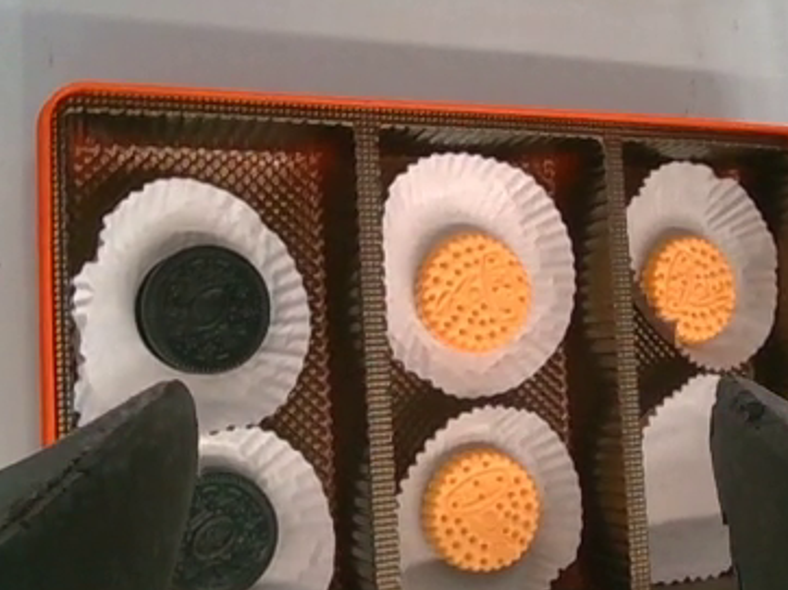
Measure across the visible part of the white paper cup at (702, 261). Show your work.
Physical size ≈ 9.1 cm
Edges: (702, 166), (702, 366)
Apparent size = 366 − 166 = 200 px
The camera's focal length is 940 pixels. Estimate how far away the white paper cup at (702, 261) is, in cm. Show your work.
Depth = focal length × physical size ÷ apparent size = 940 × 9.1 ÷ 200 = 42.8 cm
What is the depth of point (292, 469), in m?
0.343
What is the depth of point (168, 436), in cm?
13.5
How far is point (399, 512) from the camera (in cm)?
36.2
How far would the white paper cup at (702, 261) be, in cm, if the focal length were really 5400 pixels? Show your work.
Depth = focal length × physical size ÷ apparent size = 5400 × 9.1 ÷ 200 = 245.7 cm
